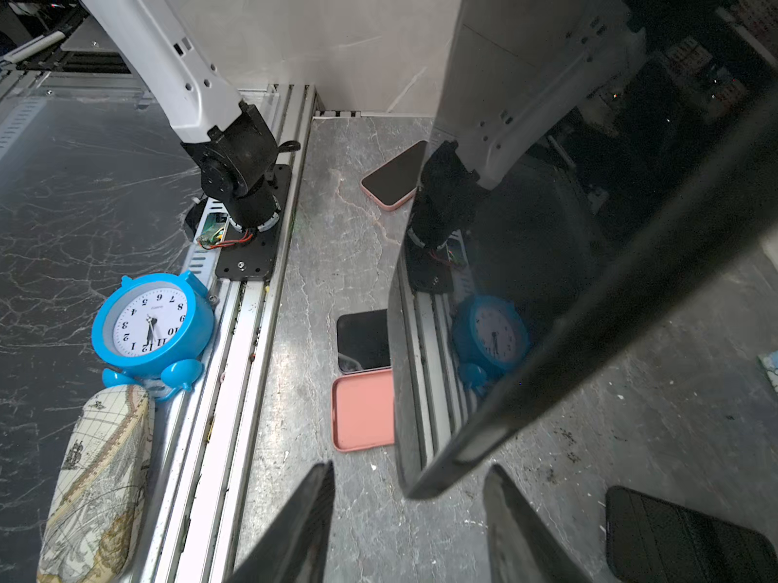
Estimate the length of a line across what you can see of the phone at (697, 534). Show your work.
Actual size ≈ 15.1 cm
Opposite edges: (606, 534), (762, 534)
Apparent size = 762 - 606 = 156 px
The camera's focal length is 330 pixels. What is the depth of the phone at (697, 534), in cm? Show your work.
Depth = focal length * actual size / apparent size = 330 * 15.1 / 156 = 31.9 cm
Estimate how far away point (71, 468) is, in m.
0.29
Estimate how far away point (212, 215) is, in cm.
47.1
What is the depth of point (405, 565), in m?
0.30
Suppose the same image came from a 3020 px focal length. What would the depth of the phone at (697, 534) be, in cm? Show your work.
Depth = focal length * actual size / apparent size = 3020 * 15.1 / 156 = 292.3 cm
